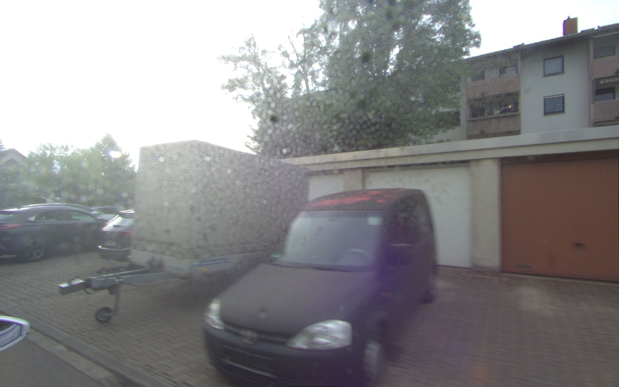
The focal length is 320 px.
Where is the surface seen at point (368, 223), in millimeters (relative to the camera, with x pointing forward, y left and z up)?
(6263, -1155, -470)

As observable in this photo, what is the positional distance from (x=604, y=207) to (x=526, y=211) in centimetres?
115

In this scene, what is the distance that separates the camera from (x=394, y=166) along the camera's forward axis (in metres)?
7.72

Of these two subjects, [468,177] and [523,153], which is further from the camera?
[468,177]

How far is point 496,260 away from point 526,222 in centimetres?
92

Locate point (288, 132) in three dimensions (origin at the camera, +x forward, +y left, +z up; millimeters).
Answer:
(18094, 1224, 3686)

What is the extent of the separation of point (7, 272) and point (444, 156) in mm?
10231

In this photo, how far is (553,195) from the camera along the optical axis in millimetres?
6024

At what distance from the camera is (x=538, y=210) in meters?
6.13

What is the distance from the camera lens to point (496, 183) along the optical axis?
6430mm

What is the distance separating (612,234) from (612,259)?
1.34 ft

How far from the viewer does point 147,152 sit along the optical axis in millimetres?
5311

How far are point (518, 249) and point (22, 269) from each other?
1124cm

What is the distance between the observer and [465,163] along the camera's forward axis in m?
6.86

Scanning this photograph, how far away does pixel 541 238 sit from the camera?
20.0 feet

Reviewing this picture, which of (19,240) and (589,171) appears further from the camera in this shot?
(19,240)

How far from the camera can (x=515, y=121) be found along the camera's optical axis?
73.5 feet

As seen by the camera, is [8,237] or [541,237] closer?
[541,237]

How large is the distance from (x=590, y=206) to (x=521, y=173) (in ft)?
3.99

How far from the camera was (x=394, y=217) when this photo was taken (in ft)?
12.1

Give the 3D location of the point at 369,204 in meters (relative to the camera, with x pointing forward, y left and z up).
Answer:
(3.81, -0.72, -0.06)
